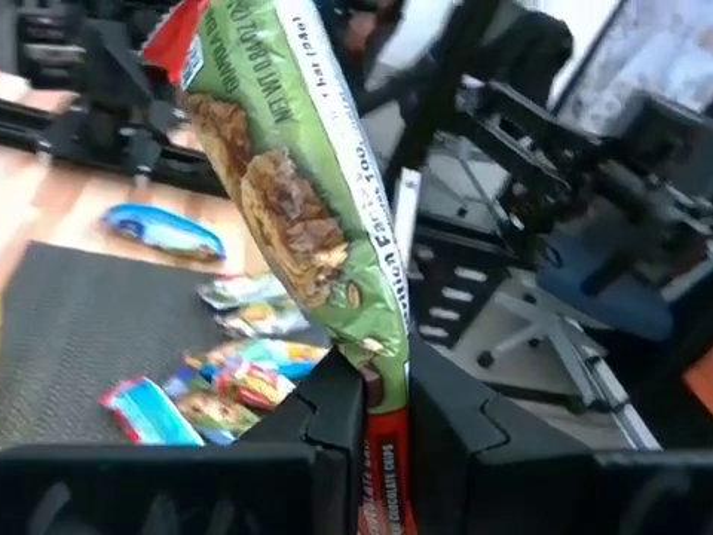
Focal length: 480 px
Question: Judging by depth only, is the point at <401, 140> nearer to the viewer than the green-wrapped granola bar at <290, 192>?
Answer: no

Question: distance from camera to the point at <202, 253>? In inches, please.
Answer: Approximately 19.7in.

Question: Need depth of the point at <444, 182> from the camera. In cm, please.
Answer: Roughly 289.6cm.

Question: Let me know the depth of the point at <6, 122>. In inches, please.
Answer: The camera is 21.5in from the point at <6, 122>.

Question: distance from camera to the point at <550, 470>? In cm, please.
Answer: 4.2cm, roughly.

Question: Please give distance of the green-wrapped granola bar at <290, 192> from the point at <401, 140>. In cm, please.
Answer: 54.2cm

